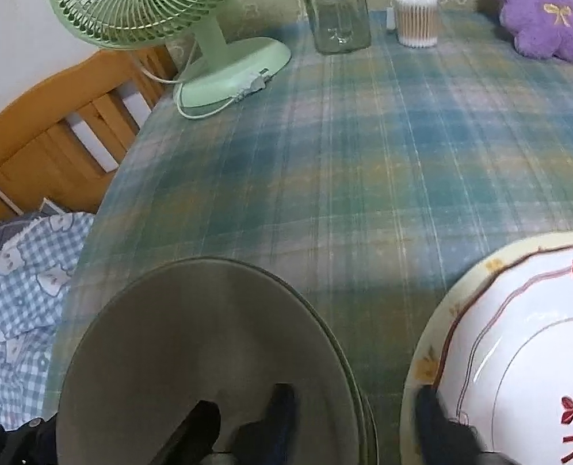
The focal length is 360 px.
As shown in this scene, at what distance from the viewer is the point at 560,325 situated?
133 mm

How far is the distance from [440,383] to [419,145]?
0.214 m

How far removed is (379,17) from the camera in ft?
1.531

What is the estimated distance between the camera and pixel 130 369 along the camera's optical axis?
14.0 cm

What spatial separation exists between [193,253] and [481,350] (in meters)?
0.220

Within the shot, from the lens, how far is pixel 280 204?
0.919 feet

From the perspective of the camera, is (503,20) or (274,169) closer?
(274,169)

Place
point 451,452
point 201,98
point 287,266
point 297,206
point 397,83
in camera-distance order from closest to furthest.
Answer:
1. point 451,452
2. point 287,266
3. point 297,206
4. point 397,83
5. point 201,98

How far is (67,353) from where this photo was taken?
0.865ft

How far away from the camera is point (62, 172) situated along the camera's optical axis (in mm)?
757

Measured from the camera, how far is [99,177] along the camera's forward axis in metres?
0.783

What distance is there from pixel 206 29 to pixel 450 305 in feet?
1.436

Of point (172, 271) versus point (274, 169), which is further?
point (274, 169)

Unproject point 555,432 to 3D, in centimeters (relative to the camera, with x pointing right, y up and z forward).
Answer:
(12.3, -8.9, 10.9)

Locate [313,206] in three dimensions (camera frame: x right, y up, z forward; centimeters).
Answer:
(2.0, 2.0, 26.9)

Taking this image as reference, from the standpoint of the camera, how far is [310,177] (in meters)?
0.289

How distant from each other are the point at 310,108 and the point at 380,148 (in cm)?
10.4

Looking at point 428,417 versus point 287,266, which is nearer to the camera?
point 428,417

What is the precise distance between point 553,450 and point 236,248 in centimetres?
24.2

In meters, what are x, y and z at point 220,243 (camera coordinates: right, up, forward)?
(-0.052, -0.007, 0.275)

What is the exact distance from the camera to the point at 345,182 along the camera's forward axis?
0.275 metres

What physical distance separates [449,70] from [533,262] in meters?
0.300

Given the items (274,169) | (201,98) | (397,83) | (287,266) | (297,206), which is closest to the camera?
(287,266)
